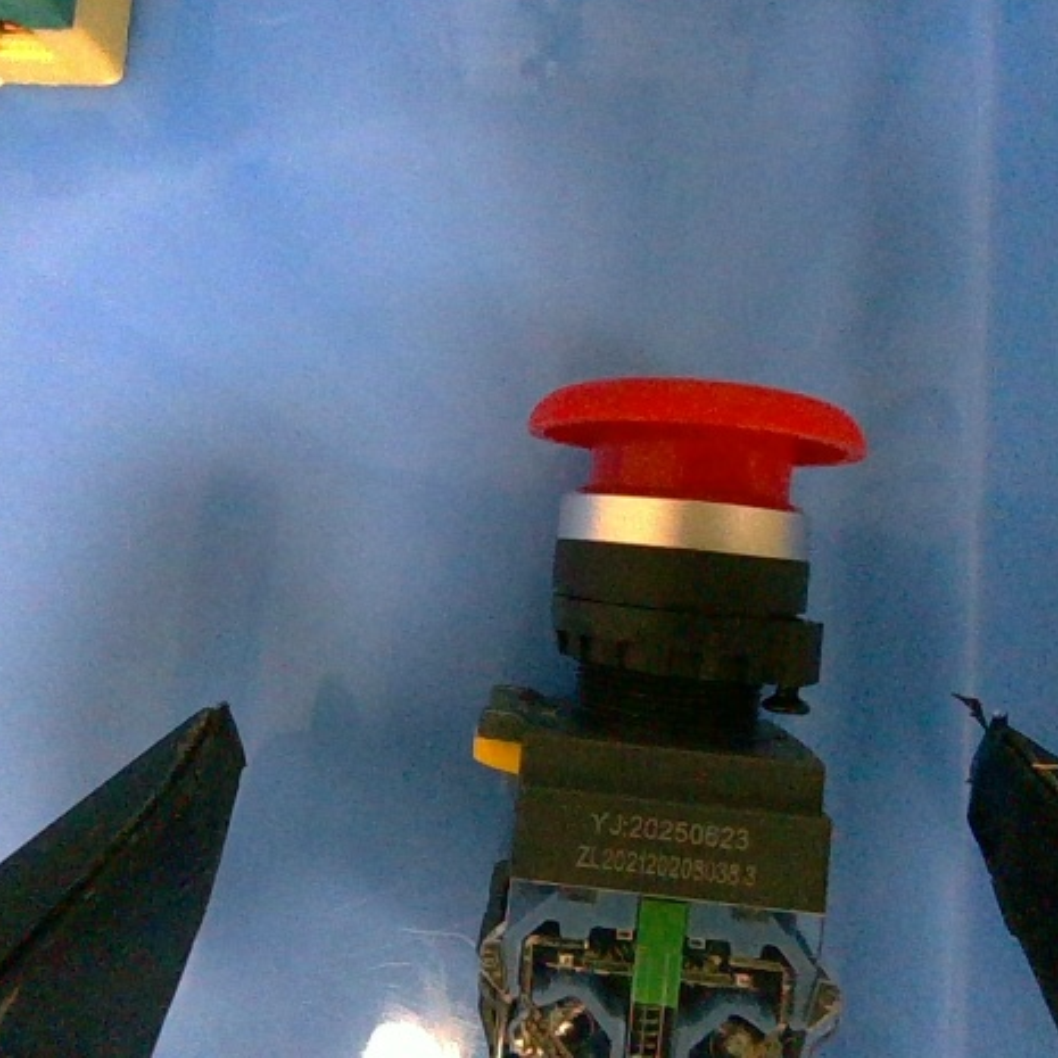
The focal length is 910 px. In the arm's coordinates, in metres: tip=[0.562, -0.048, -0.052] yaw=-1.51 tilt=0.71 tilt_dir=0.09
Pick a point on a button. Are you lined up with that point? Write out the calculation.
Button: at (683, 649)
Spot straight below the gripper: (590, 716)
Gap right in the image ≈ 0.009 m
Gap up in the image ≈ 0.007 m
Image right, in the arm's axes = (cos(yaw), sin(yaw)) = (cos(-1.51), sin(-1.51)) = (0.061, -0.998)
Image up, in the arm's axes = (-sin(yaw), cos(yaw)) = (0.998, 0.061)
Move = gap right × image right + gap up × image up = 0.009 × (0.061, -0.998) + 0.007 × (0.998, 0.061) = (0.008, -0.009) m
Goal = tip + move = (0.562, -0.048) + (0.008, -0.009) = (0.570, -0.057) m
Length of the move = √(0.008² + (-0.009)²) = 0.012 m
Lined up (within 0.02 m)? 0.012 < 0.02, so yes
